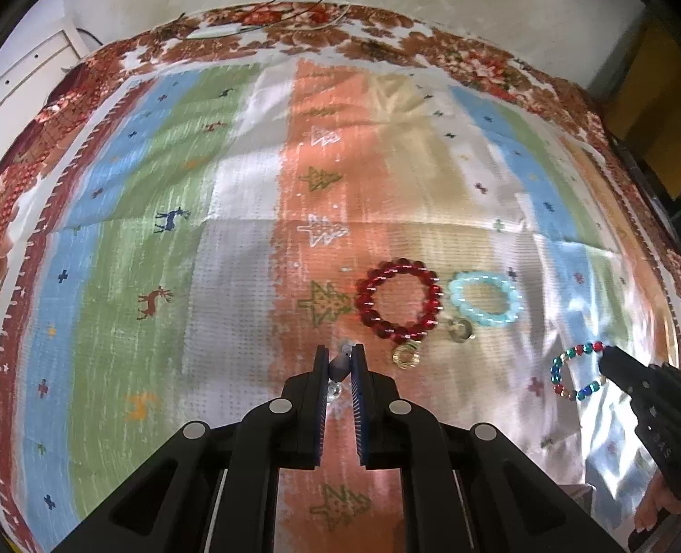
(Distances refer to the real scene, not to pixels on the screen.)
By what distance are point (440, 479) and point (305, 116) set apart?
1.239ft

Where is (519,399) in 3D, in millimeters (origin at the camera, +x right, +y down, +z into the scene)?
(158, 106, 190)

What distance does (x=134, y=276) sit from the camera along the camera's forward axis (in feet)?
0.625

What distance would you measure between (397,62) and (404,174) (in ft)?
1.342

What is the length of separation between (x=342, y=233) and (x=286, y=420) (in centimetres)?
18.7

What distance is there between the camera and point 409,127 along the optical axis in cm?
34.0

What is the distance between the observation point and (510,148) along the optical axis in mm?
375

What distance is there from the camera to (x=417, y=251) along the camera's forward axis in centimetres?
24.2

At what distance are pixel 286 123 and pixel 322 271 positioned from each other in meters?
0.216

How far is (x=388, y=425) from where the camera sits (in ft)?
0.238

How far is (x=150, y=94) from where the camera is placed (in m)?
0.333

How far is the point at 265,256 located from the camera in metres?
0.218

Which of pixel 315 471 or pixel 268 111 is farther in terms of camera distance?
pixel 268 111

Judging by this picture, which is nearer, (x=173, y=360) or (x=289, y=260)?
(x=173, y=360)

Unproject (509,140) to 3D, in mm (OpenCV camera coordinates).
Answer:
(308, -252, 394)

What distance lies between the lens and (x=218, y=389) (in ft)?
0.537

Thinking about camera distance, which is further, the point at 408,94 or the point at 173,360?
the point at 408,94

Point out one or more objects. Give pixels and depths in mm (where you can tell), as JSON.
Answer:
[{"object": "light blue bead bracelet", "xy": [488, 299]}, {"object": "pale mixed-bead bracelet", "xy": [334, 390]}, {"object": "white cabinet", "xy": [13, 75]}, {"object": "striped cloth", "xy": [243, 283], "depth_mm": 204}, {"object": "red bead bracelet", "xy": [397, 305]}]
